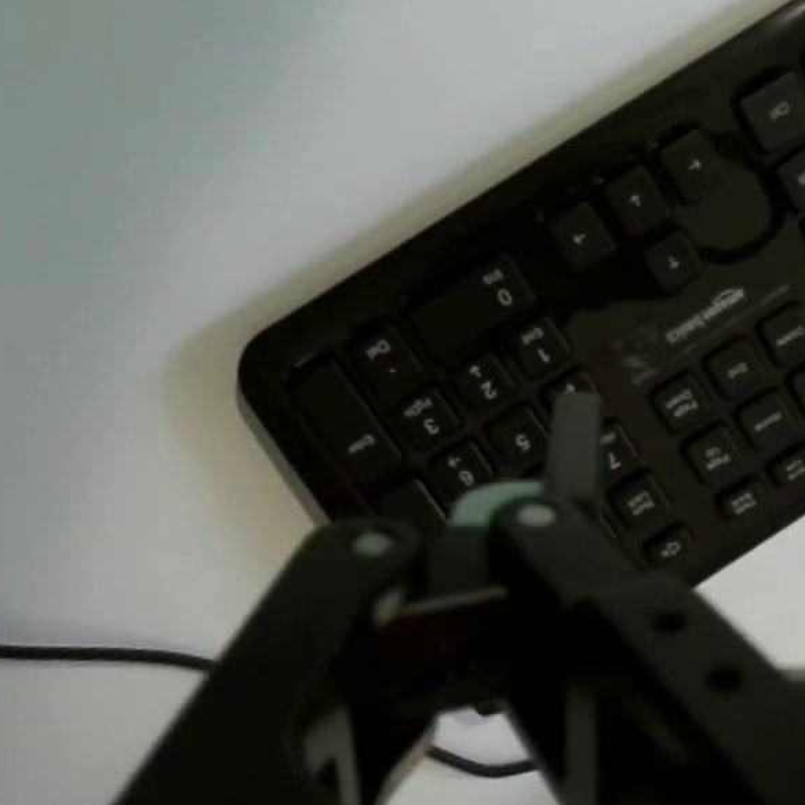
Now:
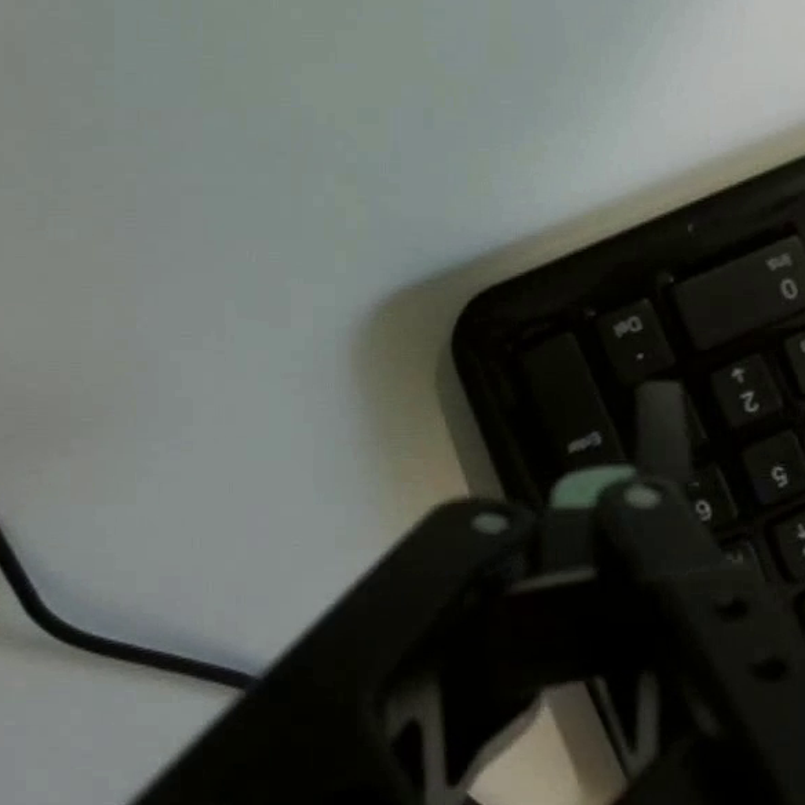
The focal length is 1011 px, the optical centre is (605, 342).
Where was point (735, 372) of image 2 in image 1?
[472, 369]
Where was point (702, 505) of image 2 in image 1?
[463, 475]
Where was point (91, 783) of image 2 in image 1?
[35, 746]
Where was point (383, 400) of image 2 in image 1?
[196, 429]
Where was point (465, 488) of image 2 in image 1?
[279, 483]
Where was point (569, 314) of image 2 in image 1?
[328, 347]
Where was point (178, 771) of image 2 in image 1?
on the gripper
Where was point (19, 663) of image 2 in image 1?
out of view
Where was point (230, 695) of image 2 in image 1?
[128, 666]
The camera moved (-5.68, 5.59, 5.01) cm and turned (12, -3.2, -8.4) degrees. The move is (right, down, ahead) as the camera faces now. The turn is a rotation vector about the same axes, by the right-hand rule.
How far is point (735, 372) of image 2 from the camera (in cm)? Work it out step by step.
Same point in image 1: (472, 369)
Lens distortion: small
Without the rotation = (472, 369) rotated by (-12, 3.2, 8.4) degrees = (508, 567)
Shift in x = 508 - 735 = -227 px
Pixels from centre = 508 - 605 = -97 px
Depth = (focal length * move right - pixels from centre * move ahead) / shift = (1011 * (-5.68) - (-97) * 5.01) / (-227) = (-5742.48 - (-485.97)) / (-227) = -5256.51 / (-227) = 23.2 cm
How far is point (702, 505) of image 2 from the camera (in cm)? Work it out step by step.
Same point in image 1: (463, 475)
Lens distortion: small
Without the rotation = (463, 475) rotated by (-12, 3.2, 8.4) degrees = (480, 678)
Shift in x = 480 - 702 = -222 px
Pixels from centre = 480 - 605 = -125 px
Depth = (focal length * move right - pixels from centre * move ahead) / shift = (1011 * (-5.68) - (-125) * 5.01) / (-222) = (-5742.48 - (-626.25)) / (-222) = -5116.23 / (-222) = 23.0 cm
